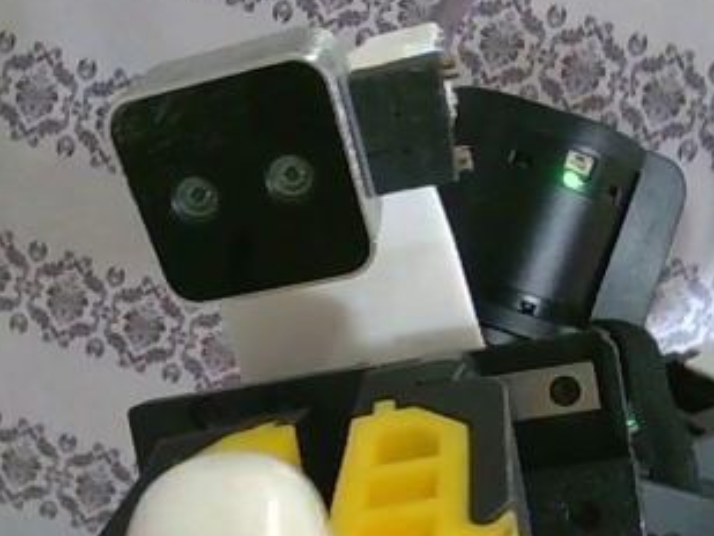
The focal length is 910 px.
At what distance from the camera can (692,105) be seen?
645 millimetres

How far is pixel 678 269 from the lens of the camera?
25.87 inches

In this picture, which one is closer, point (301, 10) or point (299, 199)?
point (299, 199)

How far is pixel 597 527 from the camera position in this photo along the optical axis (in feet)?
0.568

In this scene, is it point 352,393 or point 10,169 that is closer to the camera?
point 352,393

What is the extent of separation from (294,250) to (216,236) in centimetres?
1.5

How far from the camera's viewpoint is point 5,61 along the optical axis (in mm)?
648

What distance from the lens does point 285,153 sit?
16.3cm

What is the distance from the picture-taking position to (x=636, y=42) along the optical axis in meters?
0.642

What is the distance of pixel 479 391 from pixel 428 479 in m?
0.027

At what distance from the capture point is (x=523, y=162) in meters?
0.241

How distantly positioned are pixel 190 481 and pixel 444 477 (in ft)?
0.170

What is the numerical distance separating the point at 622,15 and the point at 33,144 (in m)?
0.421

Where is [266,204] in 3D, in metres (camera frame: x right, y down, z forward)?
(-0.017, -0.011, 0.167)

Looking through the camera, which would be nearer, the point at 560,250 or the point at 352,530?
the point at 352,530

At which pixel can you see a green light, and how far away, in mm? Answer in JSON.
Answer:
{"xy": [564, 181], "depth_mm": 240}

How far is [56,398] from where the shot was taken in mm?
670

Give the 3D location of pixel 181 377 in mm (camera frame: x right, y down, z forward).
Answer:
(-130, 82, 664)
